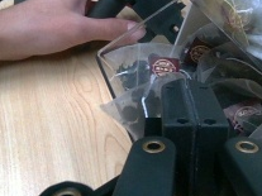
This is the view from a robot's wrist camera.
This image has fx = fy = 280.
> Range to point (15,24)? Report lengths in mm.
~250 mm
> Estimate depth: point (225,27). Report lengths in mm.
~110 mm
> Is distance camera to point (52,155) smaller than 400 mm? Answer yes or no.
yes
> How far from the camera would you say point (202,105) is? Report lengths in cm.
~9.1 cm
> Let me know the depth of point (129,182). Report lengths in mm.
~61 mm
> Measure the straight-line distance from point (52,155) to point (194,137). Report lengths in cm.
~17.3 cm
